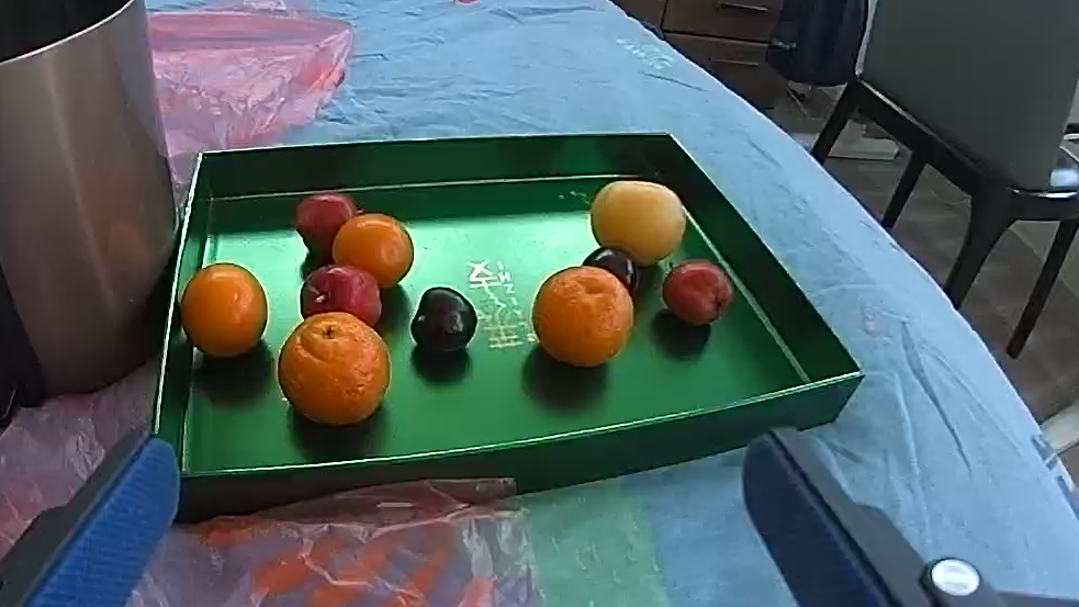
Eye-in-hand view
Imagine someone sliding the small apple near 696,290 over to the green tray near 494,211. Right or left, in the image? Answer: left
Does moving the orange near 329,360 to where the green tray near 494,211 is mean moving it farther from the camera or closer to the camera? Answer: farther
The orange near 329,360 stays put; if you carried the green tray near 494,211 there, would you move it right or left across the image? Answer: left
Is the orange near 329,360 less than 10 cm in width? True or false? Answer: True.
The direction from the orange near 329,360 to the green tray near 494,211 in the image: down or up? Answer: up
